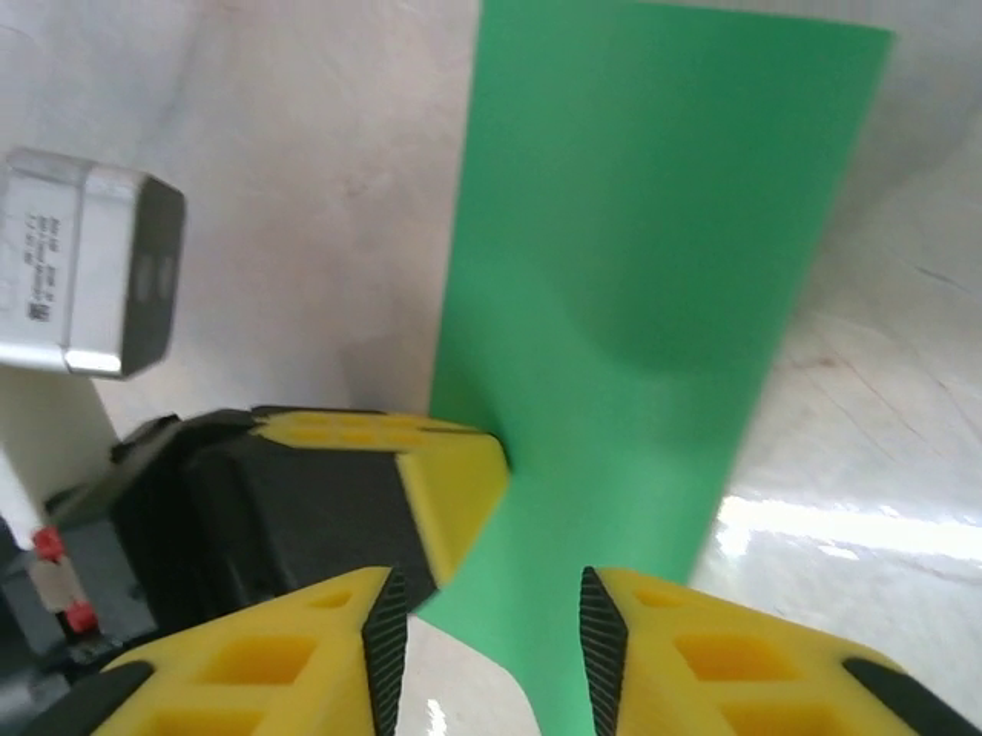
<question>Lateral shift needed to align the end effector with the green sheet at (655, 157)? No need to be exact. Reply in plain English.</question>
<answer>For the fingers to line up with the green sheet, the hand should shift 3 cm right.</answer>
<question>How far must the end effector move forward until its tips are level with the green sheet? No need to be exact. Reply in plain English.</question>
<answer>In the gripper's forward direction, the gap from the tips to the green sheet measures 6 cm.</answer>
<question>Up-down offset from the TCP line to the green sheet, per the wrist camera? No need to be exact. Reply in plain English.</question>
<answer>To line the gripper up with the green sheet in its own frame, it must move 6 cm up.</answer>
